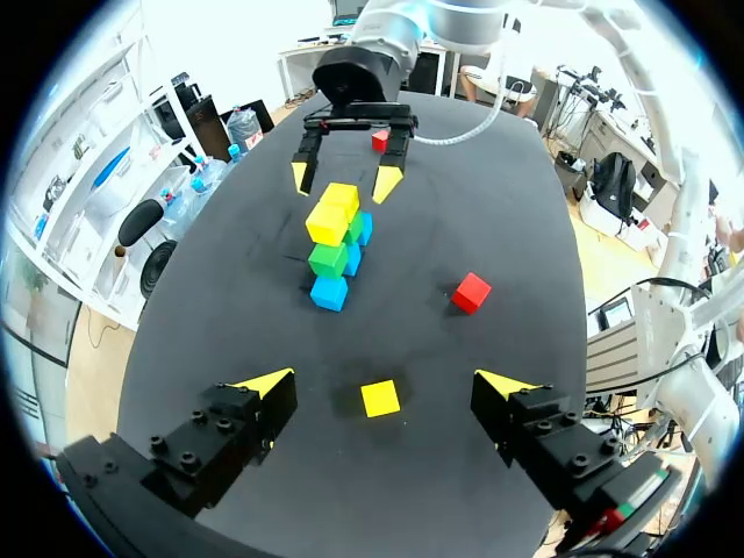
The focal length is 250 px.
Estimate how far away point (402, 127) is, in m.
0.218
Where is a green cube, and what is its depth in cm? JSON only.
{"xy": [327, 260], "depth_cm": 23.5}
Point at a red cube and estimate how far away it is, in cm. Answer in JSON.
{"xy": [473, 290], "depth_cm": 25.5}
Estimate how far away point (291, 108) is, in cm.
207.5
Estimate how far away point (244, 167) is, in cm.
41.3
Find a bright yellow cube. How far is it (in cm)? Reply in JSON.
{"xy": [327, 223], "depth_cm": 22.2}
